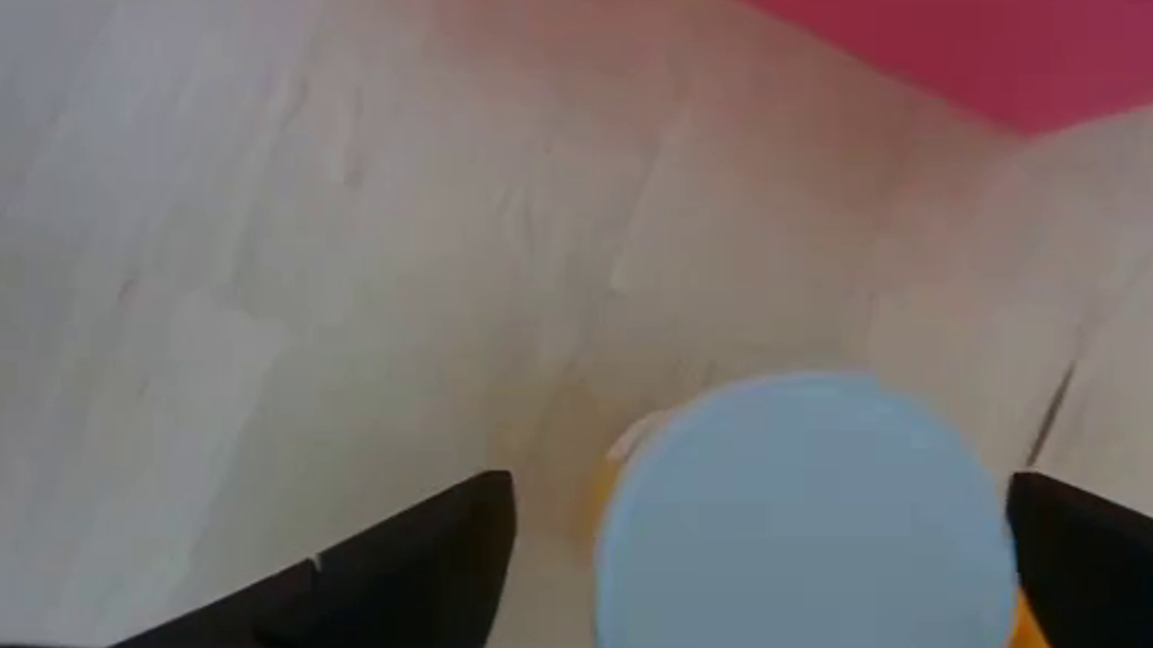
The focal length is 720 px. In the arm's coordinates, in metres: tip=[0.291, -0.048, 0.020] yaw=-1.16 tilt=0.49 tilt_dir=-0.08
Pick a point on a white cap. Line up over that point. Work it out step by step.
White cap: at (808, 569)
Where the gripper would land: (735, 501)
Gap right in the picture ≈ -0.007 m (measured in the arm's xy plane; from this camera angle, the point appears right of the landing spot)
Gap up in the picture ≈ -0.003 m
Picture right, in the arm's axes = (cos(yaw), sin(yaw)) = (cos(-1.16), sin(-1.16)) = (0.399, -0.917)
Picture up, in the arm's axes = (-sin(yaw), cos(yaw)) = (0.917, 0.399)
Move = gap right * picture right + gap up * picture up = -0.007 * (0.399, -0.917) + (-0.003) * (0.917, 0.399) = (-0.006, 0.005) m
New position = tip + move = (0.291, -0.048) + (-0.006, 0.005) = (0.285, -0.043) m
Distance to move = sqrt((-0.006)^2 + 0.005^2) = 0.008 m
Lined up already (within 0.02 m)? 0.008 < 0.02, so yes
